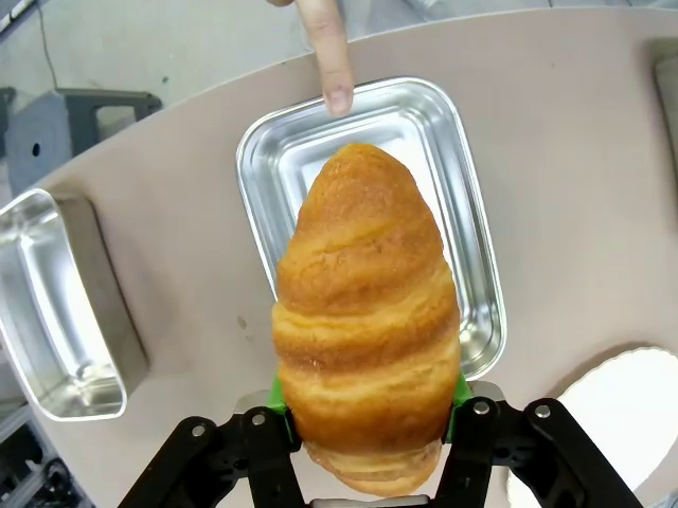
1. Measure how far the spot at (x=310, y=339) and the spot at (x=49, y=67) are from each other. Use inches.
68.8
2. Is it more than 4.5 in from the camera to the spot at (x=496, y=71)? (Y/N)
Y
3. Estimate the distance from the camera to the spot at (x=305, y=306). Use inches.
4.1
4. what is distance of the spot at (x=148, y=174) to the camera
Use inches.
10.4
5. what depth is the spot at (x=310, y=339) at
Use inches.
4.1
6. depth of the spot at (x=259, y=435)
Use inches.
3.8
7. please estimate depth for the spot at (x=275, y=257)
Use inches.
9.0
